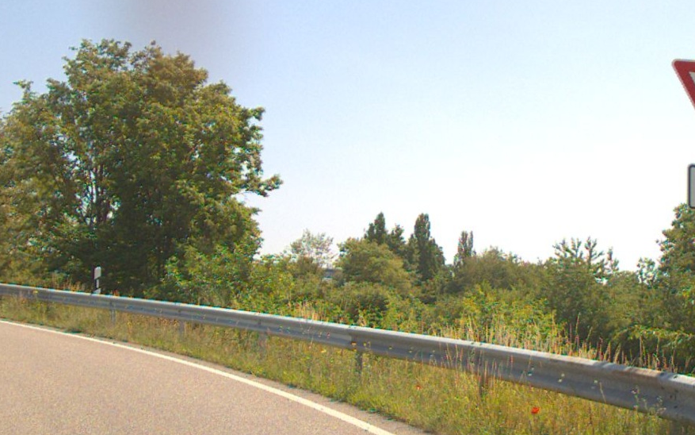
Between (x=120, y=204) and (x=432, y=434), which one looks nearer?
(x=432, y=434)

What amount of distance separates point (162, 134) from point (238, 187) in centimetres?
276

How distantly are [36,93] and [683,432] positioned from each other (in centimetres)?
3762

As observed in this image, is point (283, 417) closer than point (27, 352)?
Yes

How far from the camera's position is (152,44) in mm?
43873

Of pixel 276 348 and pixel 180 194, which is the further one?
pixel 180 194

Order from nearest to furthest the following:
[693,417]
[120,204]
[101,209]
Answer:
[693,417], [120,204], [101,209]

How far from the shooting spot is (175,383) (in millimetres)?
16370

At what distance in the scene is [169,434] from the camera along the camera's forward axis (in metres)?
11.5

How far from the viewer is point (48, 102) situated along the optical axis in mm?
42082

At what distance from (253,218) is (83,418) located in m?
23.6

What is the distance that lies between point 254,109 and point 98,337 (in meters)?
14.5

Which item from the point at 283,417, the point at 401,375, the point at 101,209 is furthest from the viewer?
the point at 101,209

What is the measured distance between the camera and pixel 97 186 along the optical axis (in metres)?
43.3

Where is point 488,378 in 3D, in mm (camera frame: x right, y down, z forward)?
(1381, 1502, 12475)

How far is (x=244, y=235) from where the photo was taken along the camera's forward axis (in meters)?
35.7

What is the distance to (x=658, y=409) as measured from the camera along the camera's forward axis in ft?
26.2

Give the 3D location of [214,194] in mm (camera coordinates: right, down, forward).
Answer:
(-4208, -706, 40709)

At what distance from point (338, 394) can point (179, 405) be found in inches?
77.7

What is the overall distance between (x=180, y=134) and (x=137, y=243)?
3.81m

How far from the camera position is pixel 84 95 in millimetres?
44911

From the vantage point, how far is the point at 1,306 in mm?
32353

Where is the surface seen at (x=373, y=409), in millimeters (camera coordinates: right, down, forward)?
(275, 1930, 13430)
